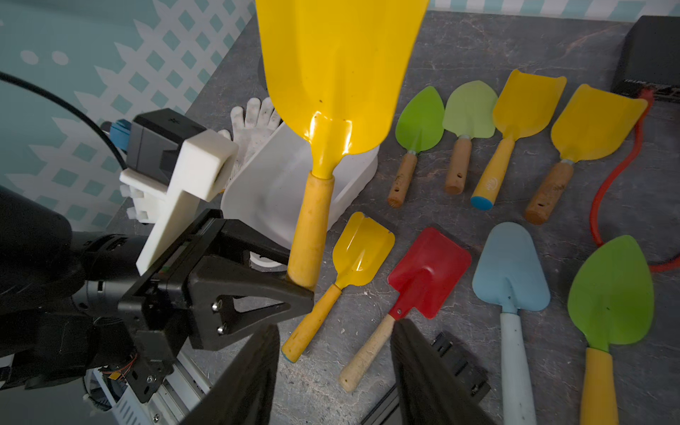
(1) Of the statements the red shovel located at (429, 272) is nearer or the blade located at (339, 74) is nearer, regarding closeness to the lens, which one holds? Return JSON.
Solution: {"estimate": "the blade is nearer"}
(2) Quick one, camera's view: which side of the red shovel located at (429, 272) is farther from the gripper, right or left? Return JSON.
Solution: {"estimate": "right"}
